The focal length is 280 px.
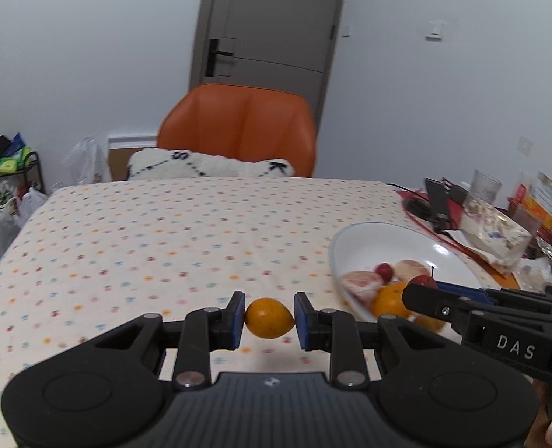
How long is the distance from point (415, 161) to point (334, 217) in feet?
2.864

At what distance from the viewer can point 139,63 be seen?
122.9 cm

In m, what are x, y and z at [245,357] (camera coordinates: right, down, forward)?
(-0.024, 0.106, 0.200)

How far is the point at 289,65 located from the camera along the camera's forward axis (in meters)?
1.520

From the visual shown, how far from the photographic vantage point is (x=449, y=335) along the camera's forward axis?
23.2 cm

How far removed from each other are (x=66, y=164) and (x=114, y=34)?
78.6cm

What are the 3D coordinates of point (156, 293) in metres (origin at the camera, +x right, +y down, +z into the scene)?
(-0.115, 0.066, 0.240)

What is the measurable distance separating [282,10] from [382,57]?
68.5cm

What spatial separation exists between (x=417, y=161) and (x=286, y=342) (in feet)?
3.633

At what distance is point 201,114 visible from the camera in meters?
0.769

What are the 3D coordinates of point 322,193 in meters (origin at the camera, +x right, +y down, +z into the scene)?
(0.089, -0.059, 0.513)

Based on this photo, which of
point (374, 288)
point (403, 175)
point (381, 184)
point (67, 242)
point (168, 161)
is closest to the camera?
point (374, 288)

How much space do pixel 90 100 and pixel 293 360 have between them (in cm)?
171.2

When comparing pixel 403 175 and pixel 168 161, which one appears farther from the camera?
pixel 403 175

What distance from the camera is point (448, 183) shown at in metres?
0.741

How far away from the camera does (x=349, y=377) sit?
6.0 centimetres

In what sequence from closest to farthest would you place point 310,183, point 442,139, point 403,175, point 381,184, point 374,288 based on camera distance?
point 374,288, point 310,183, point 381,184, point 442,139, point 403,175

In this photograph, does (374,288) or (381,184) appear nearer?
(374,288)

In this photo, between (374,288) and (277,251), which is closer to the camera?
(374,288)

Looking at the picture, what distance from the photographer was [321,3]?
1336 mm

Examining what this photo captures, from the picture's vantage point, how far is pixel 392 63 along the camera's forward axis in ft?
3.622

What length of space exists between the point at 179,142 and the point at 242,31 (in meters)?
1.058

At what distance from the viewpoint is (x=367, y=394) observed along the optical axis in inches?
2.14
